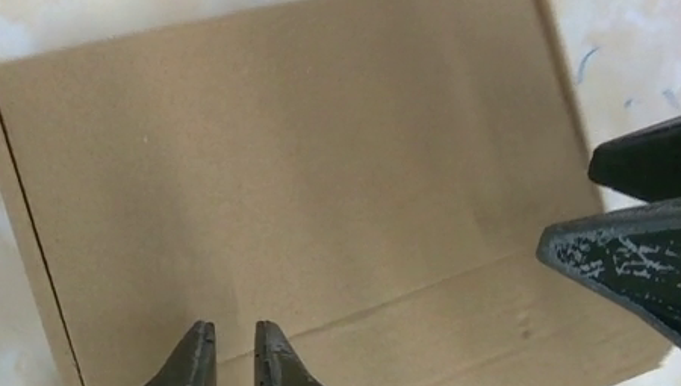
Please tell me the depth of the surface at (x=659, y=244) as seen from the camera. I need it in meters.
0.159
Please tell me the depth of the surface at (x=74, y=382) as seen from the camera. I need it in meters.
0.154
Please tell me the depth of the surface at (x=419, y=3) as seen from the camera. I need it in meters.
0.212
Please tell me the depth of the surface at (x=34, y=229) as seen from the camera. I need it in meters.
0.155
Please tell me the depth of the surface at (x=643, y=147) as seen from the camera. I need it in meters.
0.193
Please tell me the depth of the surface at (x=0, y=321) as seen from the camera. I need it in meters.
0.192
